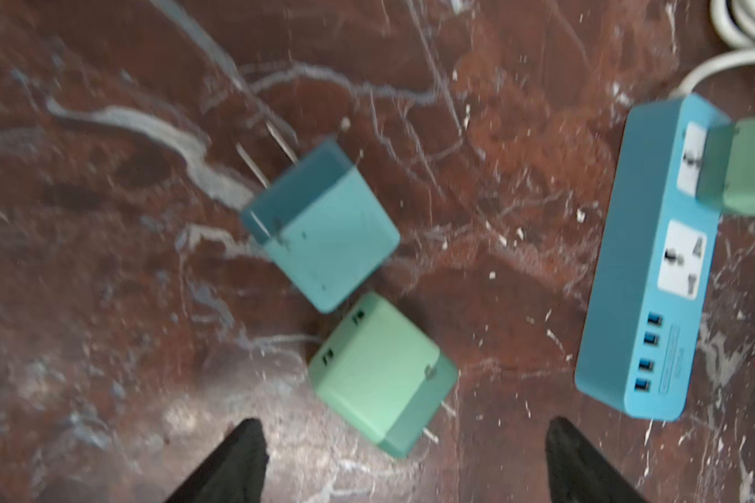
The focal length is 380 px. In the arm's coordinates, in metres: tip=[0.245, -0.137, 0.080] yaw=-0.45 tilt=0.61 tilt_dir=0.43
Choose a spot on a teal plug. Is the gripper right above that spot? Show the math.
Teal plug: pixel (322, 225)
Spot straight below the gripper: (348, 372)
Error right in the picture: about -0.010 m
Error up in the picture: about 0.050 m
Picture right, in the arm's axes = (cos(yaw), sin(yaw)) = (cos(-0.45), sin(-0.45)) = (0.900, -0.435)
Picture up, in the arm's axes = (-sin(yaw), cos(yaw)) = (0.435, 0.900)
Move = error right * picture right + error up * picture up = -0.010 * (0.900, -0.435) + 0.050 * (0.435, 0.900) = (0.013, 0.049) m
Goal = tip + move = (0.245, -0.137) + (0.013, 0.049) = (0.258, -0.088) m
Length of the move = sqrt(0.013^2 + 0.049^2) = 0.051 m
Lined up (within 0.02 m)? 0.051 >= 0.02, so no
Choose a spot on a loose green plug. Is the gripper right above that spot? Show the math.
Loose green plug: pixel (382, 373)
Spot straight below the gripper: (348, 372)
Error right in the picture: about 0.013 m
Error up in the picture: about -0.002 m
Picture right, in the arm's axes = (cos(yaw), sin(yaw)) = (cos(-0.45), sin(-0.45)) = (0.900, -0.435)
Picture up, in the arm's axes = (-sin(yaw), cos(yaw)) = (0.435, 0.900)
Move = error right * picture right + error up * picture up = 0.013 * (0.900, -0.435) + (-0.002) * (0.435, 0.900) = (0.011, -0.007) m
Goal = tip + move = (0.245, -0.137) + (0.011, -0.007) = (0.256, -0.144) m
Length of the move = sqrt(0.011^2 + (-0.007)^2) = 0.013 m
Lined up (within 0.02 m)? 0.013 < 0.02, so yes
